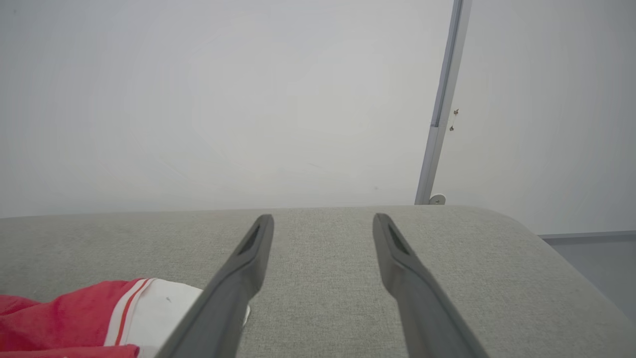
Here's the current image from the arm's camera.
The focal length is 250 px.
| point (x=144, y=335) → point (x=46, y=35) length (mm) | 531 |
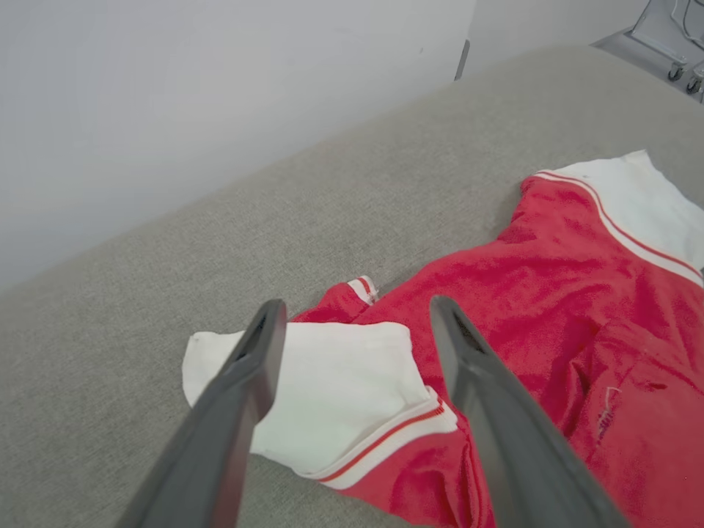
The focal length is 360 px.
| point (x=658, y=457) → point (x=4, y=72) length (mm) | 472 |
